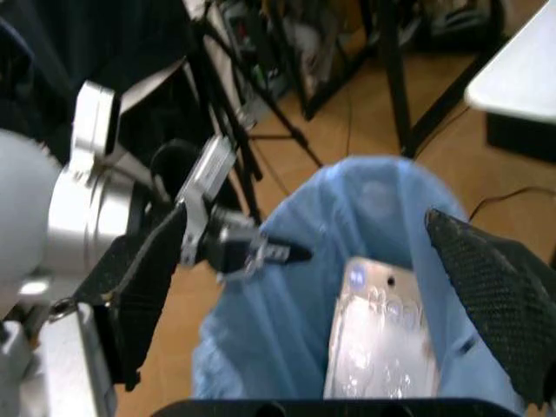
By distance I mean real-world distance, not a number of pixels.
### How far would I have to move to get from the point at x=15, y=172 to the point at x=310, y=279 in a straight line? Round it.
Looks like 27 centimetres.

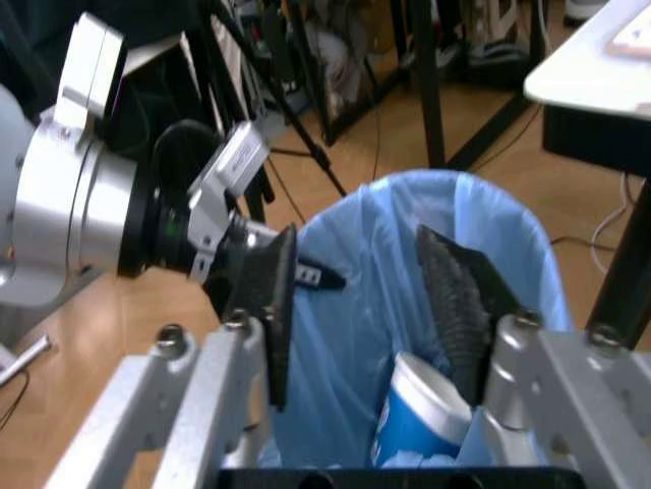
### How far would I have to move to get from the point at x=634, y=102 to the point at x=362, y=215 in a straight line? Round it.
Looks like 20 centimetres.

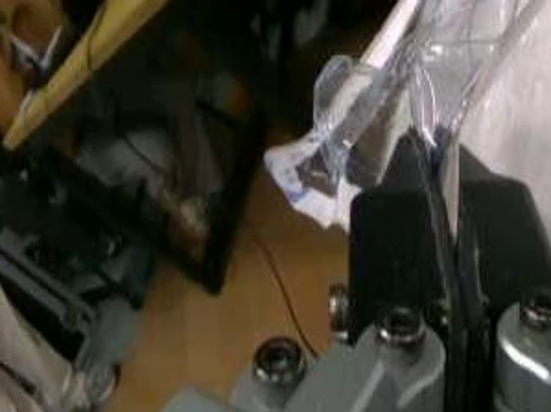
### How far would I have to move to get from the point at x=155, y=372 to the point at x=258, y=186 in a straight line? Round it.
Looks like 61 centimetres.

